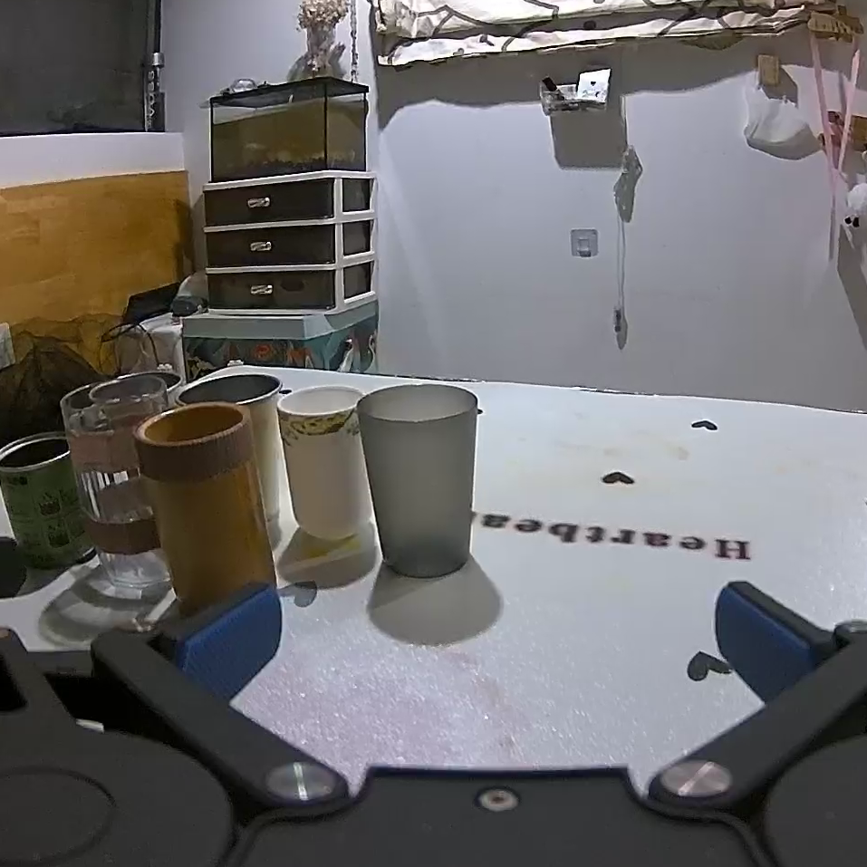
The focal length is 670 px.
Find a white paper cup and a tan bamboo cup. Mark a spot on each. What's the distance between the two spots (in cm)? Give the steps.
White paper cup: at (315, 419), depth ≈ 42.0 cm
Tan bamboo cup: at (195, 451), depth ≈ 32.8 cm
Offset in the image plane ≈ 4.5 cm
Depth offset = 42.0 - 32.8 = 9.2 cm
Total distance = √(offset in the image plane² + depth offset²) = √(4.5² + 9.2²) = 10.2 cm
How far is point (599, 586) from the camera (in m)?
0.411
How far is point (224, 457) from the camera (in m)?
0.340
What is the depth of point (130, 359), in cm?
126.1
